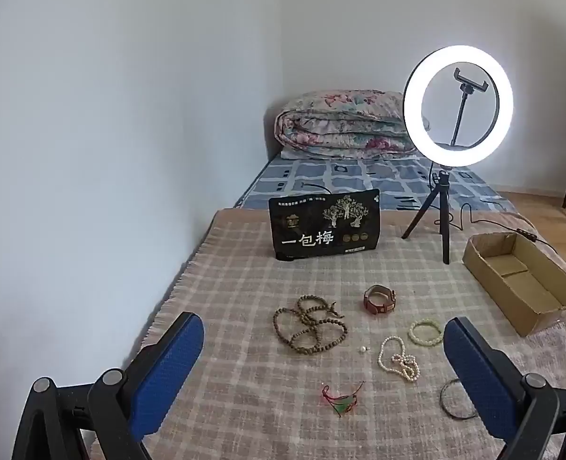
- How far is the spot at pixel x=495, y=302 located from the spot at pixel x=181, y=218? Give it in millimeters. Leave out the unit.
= 687
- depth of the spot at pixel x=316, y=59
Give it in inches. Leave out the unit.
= 59.8
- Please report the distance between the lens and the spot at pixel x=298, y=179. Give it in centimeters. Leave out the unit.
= 113.8
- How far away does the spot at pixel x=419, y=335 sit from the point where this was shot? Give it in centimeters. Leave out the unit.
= 41.1
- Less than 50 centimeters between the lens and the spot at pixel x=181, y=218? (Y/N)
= N
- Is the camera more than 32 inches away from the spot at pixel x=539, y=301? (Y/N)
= N
